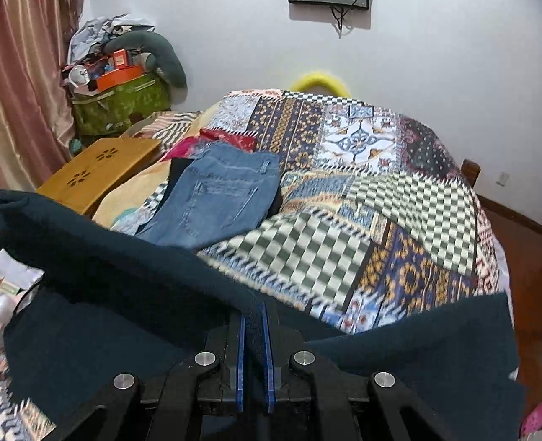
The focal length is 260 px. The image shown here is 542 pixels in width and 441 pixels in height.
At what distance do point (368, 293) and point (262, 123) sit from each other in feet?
1.68

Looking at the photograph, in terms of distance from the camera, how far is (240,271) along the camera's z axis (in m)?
0.31

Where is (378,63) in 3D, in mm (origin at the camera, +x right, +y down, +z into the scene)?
(570, -829, 1096)

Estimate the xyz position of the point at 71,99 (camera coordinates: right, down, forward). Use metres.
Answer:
(-1.338, -0.892, 1.259)

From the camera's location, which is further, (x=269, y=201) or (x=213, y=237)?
(x=269, y=201)

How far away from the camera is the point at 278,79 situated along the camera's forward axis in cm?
134.0

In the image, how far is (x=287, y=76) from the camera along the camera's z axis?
1.31m

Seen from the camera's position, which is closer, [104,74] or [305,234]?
[305,234]

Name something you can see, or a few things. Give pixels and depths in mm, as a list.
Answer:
- patchwork quilt [362,185]: 413 mm

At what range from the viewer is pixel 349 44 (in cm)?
107.9

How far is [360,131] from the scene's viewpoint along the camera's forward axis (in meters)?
0.61

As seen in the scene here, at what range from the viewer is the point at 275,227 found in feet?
1.08

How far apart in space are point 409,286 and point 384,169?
0.985 ft

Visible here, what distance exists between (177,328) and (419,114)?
60.25 inches

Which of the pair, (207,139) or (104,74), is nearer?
(207,139)

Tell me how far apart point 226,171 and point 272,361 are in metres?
0.46

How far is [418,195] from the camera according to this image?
17.68 inches

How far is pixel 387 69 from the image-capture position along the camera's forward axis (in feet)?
3.60
